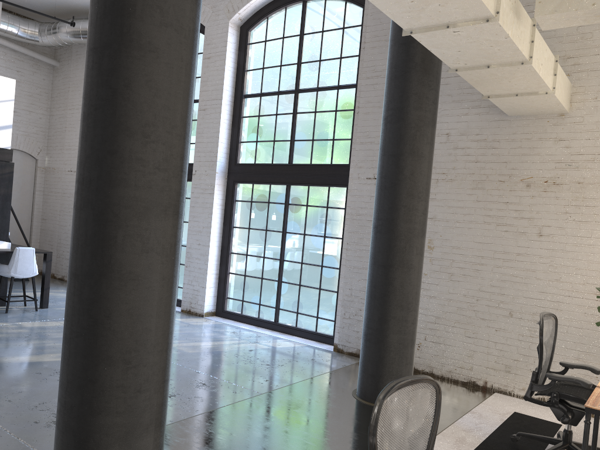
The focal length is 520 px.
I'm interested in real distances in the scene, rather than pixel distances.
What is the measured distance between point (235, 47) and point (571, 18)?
6.02 metres

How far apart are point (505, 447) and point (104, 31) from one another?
13.4 feet

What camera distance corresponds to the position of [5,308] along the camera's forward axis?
766 centimetres

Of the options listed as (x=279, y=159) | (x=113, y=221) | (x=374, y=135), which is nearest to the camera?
(x=113, y=221)

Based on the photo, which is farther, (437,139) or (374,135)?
(374,135)

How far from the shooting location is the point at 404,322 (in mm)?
4879

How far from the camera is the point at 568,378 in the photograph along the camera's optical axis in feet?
12.3

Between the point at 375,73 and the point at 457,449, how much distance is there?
179 inches

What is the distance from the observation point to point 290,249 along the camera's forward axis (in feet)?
25.4

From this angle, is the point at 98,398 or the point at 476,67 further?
the point at 476,67

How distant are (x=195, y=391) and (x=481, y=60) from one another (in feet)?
12.3

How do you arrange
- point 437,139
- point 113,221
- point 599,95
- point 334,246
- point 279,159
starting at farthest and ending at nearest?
point 279,159 → point 334,246 → point 437,139 → point 599,95 → point 113,221

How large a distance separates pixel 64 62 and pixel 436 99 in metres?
9.19

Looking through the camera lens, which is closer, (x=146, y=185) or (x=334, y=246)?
(x=146, y=185)

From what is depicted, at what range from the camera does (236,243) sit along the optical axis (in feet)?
27.6

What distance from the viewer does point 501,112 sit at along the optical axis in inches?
225

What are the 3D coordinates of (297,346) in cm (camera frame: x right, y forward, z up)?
(-4, 693, -151)

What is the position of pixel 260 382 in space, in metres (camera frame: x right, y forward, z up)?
(-0.40, 5.25, -1.51)

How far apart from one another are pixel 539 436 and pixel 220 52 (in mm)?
6935

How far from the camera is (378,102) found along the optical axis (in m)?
6.61

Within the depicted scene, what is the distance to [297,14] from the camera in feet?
25.7

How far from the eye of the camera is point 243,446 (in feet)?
12.3

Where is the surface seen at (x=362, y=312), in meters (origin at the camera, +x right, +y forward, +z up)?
(0.80, 6.63, -1.02)
